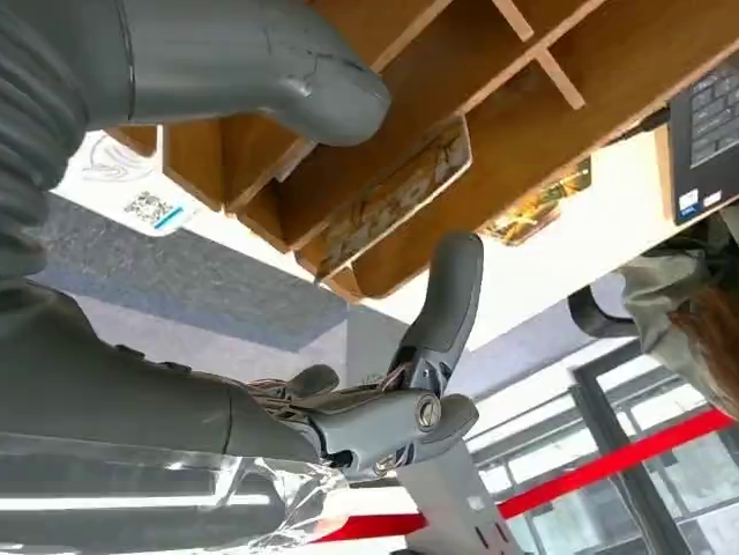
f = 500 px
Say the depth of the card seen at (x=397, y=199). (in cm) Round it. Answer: approximately 14cm
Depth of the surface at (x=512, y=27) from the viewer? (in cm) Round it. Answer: approximately 14cm
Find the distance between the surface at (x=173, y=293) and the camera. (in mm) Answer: approximately 1598mm
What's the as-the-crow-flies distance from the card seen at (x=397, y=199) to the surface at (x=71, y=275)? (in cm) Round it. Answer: approximately 153cm
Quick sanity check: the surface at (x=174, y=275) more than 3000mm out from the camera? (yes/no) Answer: no
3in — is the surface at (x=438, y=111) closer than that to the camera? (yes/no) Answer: no
